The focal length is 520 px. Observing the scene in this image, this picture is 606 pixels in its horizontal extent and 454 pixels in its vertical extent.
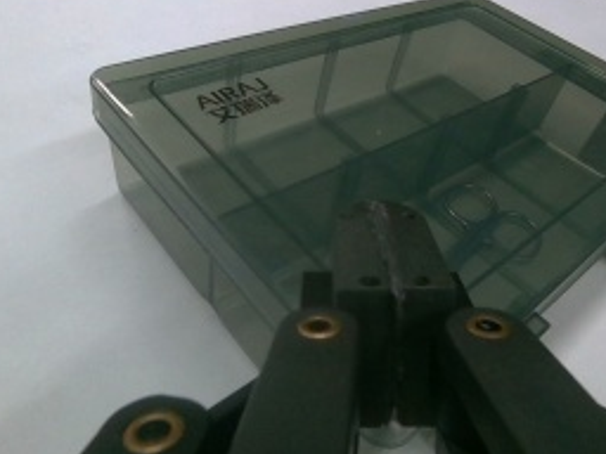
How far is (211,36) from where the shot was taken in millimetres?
274

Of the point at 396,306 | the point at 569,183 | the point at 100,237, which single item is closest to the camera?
the point at 396,306

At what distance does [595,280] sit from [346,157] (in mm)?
110

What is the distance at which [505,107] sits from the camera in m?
0.209

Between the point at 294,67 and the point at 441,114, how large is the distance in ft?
0.285

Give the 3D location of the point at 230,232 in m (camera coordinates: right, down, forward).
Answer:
(-0.017, 0.001, 0.124)

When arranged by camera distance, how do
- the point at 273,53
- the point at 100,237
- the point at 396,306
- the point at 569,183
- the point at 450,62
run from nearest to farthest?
1. the point at 396,306
2. the point at 100,237
3. the point at 273,53
4. the point at 569,183
5. the point at 450,62

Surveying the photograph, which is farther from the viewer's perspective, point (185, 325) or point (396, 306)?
point (185, 325)

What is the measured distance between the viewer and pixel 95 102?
156 millimetres

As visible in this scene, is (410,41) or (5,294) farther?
(410,41)

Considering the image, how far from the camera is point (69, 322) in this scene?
0.490ft

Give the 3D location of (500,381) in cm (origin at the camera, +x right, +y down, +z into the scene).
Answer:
(2.3, 1.8, 5.9)

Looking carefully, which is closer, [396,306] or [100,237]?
[396,306]

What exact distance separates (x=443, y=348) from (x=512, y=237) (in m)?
0.147

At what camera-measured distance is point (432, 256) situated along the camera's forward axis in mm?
86

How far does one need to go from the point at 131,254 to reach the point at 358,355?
12.1 centimetres

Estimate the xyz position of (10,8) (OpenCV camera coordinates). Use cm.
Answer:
(-14.7, -11.0, 25.9)

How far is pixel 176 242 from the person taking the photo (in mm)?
161

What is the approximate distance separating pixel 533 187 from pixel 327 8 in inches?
7.06

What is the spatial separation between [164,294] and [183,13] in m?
0.190

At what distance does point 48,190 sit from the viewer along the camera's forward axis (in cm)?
18.2

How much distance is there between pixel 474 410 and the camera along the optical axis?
0.060 m

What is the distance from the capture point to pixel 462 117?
189 mm
